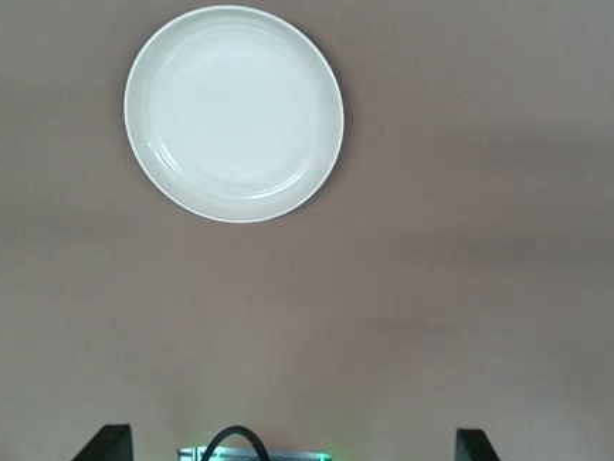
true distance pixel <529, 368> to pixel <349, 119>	14.5 inches
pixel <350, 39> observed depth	19.5 inches
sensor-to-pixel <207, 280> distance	23.7 inches
